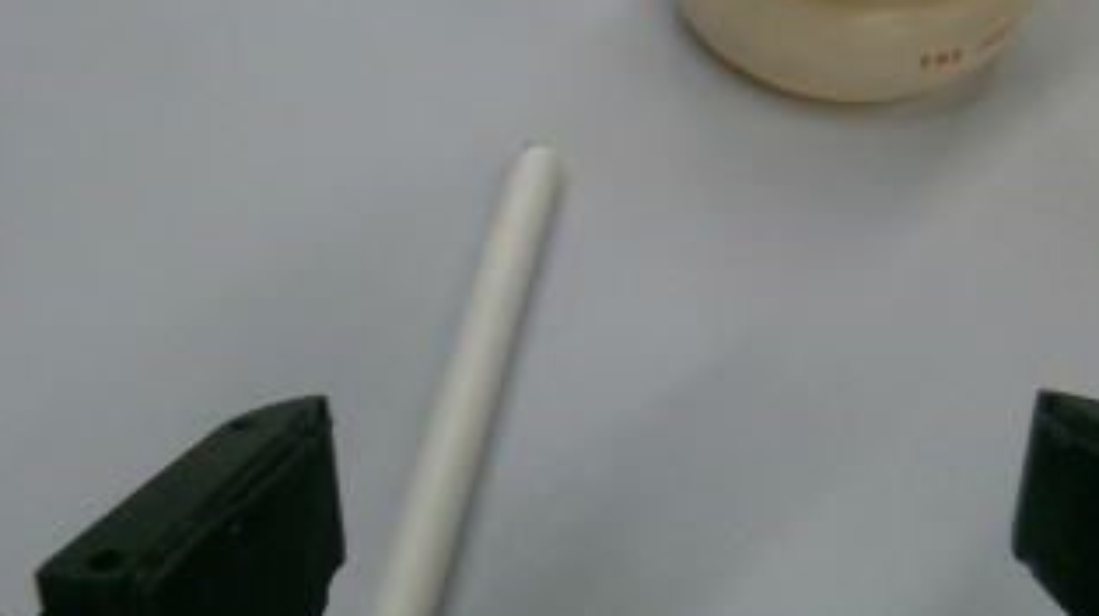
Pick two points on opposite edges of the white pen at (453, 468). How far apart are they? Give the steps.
Real size: about 1.4 cm
Opposite edges: (416, 457), (476, 476)
Apparent size = sqrt((476 - 416)^2 + (476 - 457)^2) = 63 px
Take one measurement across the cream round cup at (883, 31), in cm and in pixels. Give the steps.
Real size: about 8.2 cm
Opposite edges: (698, 31), (1013, 31)
Apparent size = 1013 - 698 = 315 px
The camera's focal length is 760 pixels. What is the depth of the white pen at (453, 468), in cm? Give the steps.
Distance = focal length * real size / apparent size = 760 * 1.4 / 63 = 16.9 cm
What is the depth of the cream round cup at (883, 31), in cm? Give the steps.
Distance = focal length * real size / apparent size = 760 * 8.2 / 315 = 19.8 cm
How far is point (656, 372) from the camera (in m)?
0.18
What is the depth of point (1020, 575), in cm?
15.8
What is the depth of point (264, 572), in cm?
7.4
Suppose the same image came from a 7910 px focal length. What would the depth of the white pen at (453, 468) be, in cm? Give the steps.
Distance = focal length * real size / apparent size = 7910 * 1.4 / 63 = 175.8 cm
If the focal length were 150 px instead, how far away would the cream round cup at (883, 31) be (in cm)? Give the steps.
Distance = focal length * real size / apparent size = 150 * 8.2 / 315 = 3.9 cm
